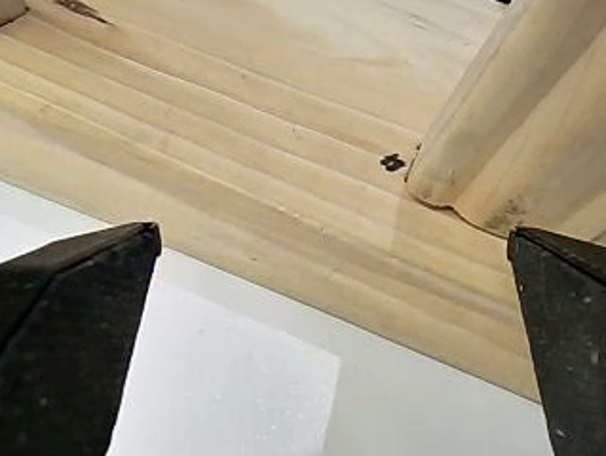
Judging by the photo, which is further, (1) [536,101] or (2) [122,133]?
(2) [122,133]

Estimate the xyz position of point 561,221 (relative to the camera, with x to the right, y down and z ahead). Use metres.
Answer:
(0.053, -0.001, 0.113)

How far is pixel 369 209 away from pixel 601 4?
0.197 ft

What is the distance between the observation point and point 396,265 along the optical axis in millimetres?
117

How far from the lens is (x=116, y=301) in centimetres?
8.7

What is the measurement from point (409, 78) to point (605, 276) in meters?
0.096

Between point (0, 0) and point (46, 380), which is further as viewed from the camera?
point (0, 0)

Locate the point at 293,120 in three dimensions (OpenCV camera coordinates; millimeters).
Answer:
(-2, -26, 139)

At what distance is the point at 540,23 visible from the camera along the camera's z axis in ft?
0.280

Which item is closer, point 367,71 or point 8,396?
point 8,396

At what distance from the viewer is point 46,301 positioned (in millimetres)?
69

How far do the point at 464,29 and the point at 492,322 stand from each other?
101 mm

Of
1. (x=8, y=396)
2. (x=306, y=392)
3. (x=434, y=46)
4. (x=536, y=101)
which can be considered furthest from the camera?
(x=434, y=46)

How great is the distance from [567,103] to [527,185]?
0.021m

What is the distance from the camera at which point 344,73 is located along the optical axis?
0.153 metres

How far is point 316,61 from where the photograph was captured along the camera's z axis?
15.5 centimetres

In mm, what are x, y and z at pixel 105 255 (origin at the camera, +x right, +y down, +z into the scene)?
(-27, 4, 84)

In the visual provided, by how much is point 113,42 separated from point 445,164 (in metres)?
0.088

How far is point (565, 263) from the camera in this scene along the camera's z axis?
0.078 metres

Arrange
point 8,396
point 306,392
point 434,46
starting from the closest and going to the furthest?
point 8,396 < point 306,392 < point 434,46

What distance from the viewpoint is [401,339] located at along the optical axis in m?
0.130

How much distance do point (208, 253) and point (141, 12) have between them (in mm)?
70

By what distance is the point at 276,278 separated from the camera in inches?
5.32
